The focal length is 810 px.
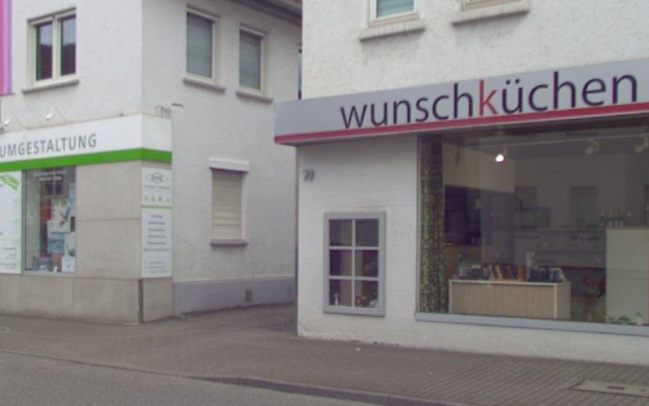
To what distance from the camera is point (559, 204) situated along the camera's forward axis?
14.5 metres

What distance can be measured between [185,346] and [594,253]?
22.9 ft

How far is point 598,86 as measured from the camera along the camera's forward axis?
32.5 ft

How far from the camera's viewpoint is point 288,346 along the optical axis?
39.0 ft

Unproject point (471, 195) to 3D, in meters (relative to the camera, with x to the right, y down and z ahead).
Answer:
(2.65, -0.12, 15.31)

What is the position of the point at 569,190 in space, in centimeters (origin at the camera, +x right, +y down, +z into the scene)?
(411, -20, 1439)

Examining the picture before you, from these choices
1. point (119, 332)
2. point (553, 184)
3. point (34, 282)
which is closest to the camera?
point (119, 332)

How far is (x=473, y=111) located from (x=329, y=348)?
372cm

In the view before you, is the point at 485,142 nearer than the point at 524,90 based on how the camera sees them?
No

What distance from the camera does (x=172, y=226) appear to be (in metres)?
15.5

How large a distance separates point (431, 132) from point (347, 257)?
2.45 meters

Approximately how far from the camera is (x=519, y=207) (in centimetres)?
1468

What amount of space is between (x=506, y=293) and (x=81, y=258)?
27.3 ft

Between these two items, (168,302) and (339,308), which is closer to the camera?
(339,308)

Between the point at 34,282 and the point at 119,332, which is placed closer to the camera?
the point at 119,332

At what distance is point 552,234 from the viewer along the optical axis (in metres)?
14.5

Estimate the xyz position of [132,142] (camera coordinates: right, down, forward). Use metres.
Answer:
(-3.59, -1.11, 14.89)

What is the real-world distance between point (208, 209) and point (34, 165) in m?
3.80

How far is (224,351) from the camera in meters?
11.6

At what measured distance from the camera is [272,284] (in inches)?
709

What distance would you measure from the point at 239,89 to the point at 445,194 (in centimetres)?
680

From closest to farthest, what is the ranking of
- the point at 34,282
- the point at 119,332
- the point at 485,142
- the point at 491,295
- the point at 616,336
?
the point at 616,336 → the point at 491,295 → the point at 485,142 → the point at 119,332 → the point at 34,282

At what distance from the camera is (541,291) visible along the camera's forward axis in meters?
11.3
